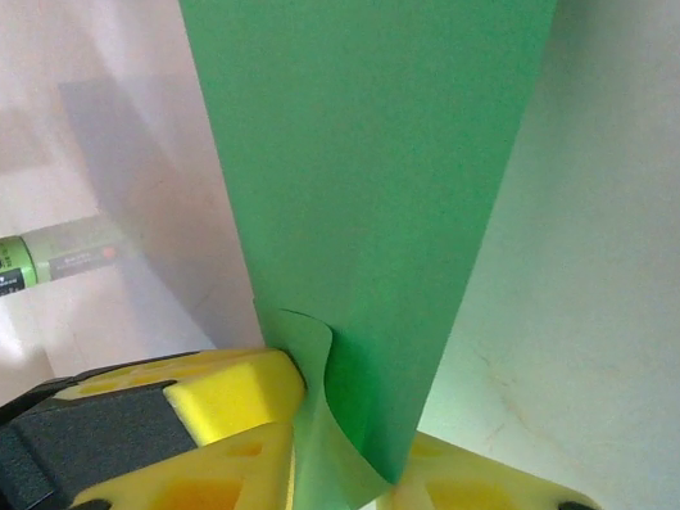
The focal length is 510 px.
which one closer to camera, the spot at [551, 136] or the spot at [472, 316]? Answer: The spot at [551, 136].
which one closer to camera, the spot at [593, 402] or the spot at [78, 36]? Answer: The spot at [593, 402].
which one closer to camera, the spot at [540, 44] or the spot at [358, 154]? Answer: The spot at [540, 44].
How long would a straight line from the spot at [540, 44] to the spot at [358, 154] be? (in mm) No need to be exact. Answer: 37 mm.
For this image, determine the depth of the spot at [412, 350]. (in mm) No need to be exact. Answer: 91 mm.
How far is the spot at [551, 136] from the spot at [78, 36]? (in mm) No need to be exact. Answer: 196 mm.
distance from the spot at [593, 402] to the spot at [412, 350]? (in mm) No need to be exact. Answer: 30 mm.
